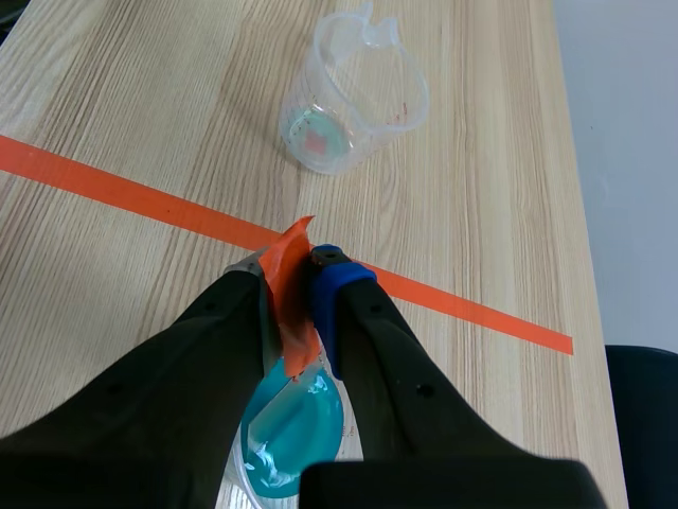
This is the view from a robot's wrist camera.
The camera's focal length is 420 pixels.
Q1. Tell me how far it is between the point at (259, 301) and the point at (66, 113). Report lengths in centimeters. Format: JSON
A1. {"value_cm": 23.3}

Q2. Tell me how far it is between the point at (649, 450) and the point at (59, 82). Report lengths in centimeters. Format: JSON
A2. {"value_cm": 62.4}

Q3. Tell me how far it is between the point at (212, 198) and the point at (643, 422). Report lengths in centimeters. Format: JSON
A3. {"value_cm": 50.3}

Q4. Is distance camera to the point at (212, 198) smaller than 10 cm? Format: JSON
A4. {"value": false}

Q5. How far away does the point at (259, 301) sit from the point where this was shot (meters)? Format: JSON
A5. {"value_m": 0.101}

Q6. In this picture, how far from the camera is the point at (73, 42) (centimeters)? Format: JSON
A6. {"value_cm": 26.6}

